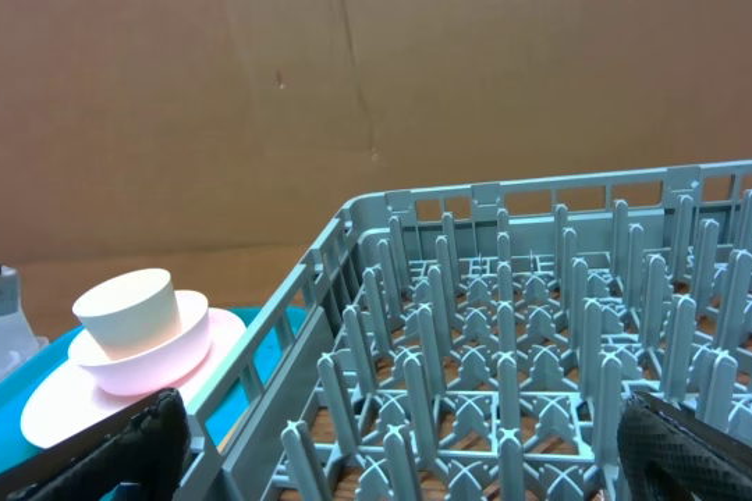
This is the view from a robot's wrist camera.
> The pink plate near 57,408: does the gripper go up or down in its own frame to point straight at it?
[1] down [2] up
[1]
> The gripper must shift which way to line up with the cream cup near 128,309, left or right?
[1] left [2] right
[1]
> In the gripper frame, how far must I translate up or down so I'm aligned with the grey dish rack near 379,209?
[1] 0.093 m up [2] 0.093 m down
[2]
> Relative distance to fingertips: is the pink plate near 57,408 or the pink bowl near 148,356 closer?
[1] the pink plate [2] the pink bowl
[2]
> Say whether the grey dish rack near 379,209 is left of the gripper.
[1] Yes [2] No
[1]
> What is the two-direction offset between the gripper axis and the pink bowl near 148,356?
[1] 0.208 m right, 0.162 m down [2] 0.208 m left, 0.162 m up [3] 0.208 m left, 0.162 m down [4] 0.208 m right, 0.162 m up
[3]
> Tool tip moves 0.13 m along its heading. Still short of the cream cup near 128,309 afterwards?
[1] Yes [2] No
[1]
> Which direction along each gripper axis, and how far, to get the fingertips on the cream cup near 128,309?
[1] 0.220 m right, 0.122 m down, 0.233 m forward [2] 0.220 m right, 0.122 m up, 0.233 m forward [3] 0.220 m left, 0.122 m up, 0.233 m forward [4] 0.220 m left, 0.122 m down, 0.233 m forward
[4]
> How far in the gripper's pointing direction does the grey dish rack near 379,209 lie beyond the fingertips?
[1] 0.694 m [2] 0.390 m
[2]
